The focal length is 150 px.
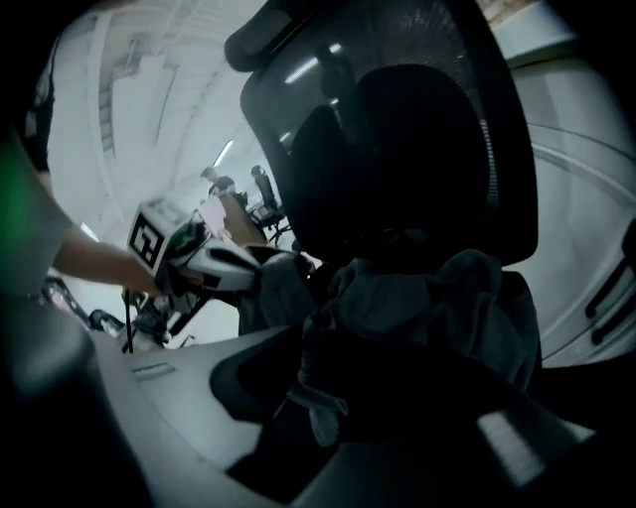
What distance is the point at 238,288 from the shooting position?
0.184 m

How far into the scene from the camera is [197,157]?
108.27 inches

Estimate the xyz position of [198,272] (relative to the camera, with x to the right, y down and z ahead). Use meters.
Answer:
(-0.156, 0.020, 0.159)

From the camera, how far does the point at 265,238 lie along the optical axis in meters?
2.166

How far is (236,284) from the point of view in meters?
0.182

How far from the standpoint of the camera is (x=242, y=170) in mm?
4102

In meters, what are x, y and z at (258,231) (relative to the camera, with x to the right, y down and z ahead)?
(-0.872, -0.350, 2.013)

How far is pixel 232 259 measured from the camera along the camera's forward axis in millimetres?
203

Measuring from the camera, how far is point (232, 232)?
5.607ft

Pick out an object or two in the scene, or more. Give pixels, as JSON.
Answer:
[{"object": "black office chair", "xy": [397, 128]}, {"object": "dark grey garment", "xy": [428, 298]}]

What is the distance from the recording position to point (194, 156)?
2.636 m
